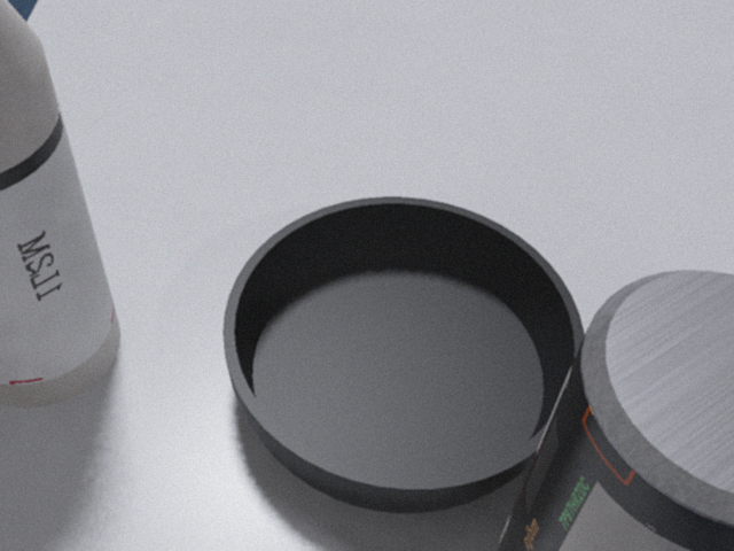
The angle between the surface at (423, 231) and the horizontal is 81°.
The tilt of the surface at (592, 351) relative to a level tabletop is 45°.
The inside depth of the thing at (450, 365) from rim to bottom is 2.8 cm.
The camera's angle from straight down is 41°.
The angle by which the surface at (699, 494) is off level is 45°.
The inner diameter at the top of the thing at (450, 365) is 12.0 cm.
